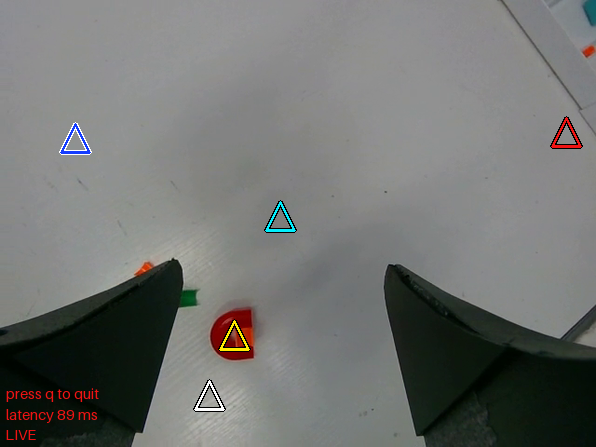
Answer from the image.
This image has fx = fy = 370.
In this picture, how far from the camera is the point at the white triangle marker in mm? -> 345 millimetres
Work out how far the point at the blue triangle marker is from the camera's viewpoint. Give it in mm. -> 353 millimetres
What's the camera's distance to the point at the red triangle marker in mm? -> 440 millimetres
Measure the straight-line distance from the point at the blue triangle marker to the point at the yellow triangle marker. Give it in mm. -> 246 millimetres
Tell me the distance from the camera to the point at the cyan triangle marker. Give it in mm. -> 375 millimetres
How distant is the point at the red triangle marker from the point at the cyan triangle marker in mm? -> 367 millimetres
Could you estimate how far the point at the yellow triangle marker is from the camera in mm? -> 342 millimetres
